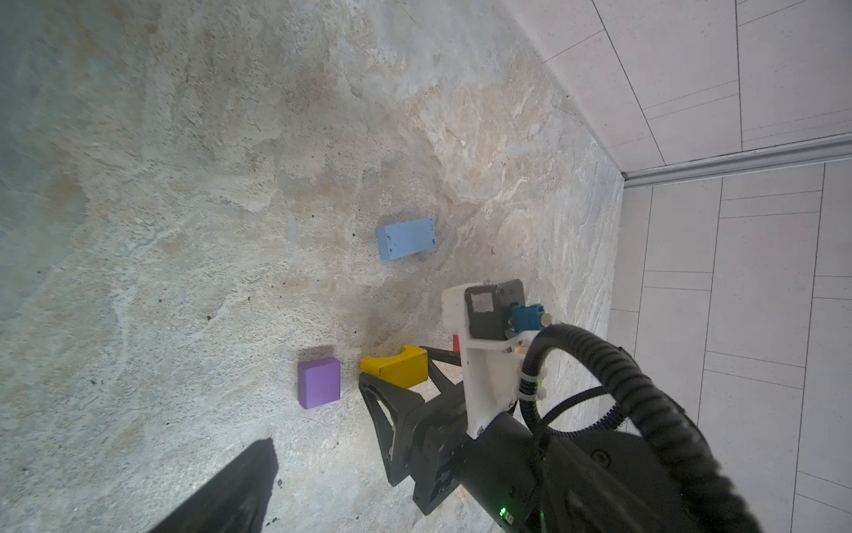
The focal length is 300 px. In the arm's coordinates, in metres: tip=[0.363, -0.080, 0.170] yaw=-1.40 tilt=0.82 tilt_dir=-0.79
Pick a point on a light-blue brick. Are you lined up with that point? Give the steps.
Light-blue brick: pixel (406, 237)
Going straight down, the gripper lands at: (260, 354)
Gap right in the image ≈ 0.121 m
Gap up in the image ≈ 0.084 m
Image right, in the arm's axes = (cos(yaw), sin(yaw)) = (cos(-1.40), sin(-1.40)) = (0.170, -0.985)
Image up, in the arm's axes = (-sin(yaw), cos(yaw)) = (0.985, 0.170)
Move = gap right × image right + gap up × image up = 0.121 × (0.170, -0.985) + 0.084 × (0.985, 0.170) = (0.103, -0.105) m
Goal = tip + move = (0.363, -0.080) + (0.103, -0.105) = (0.466, -0.185) m
Distance to move = √(0.103² + (-0.105)²) = 0.147 m
Lined up (within 0.02 m)? 0.147 ≥ 0.02, so no
